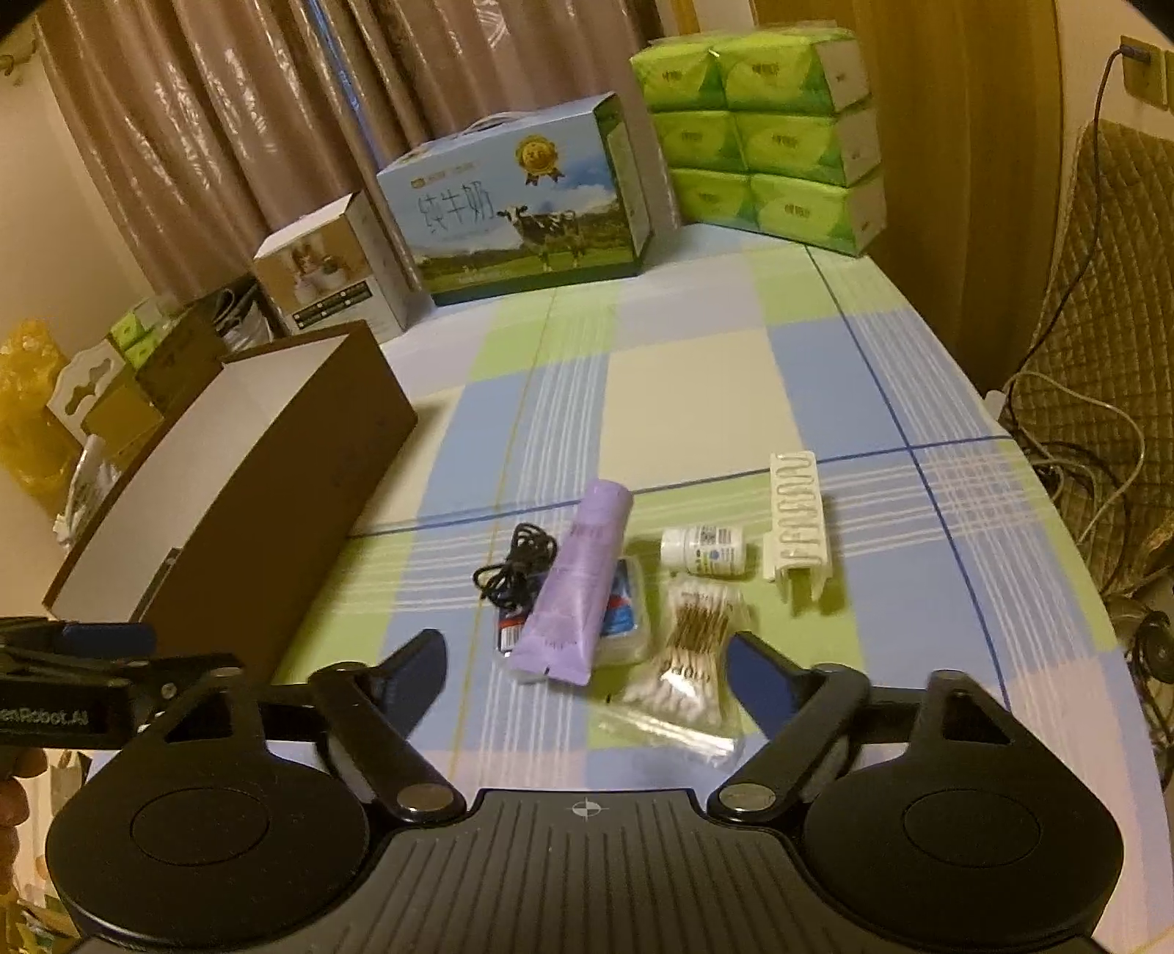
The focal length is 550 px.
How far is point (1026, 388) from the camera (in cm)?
67.4
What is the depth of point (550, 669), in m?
0.264
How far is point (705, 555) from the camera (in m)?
0.300
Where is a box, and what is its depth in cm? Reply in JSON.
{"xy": [536, 200], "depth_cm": 52.6}
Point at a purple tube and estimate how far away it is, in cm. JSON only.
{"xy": [560, 634], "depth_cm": 26.9}
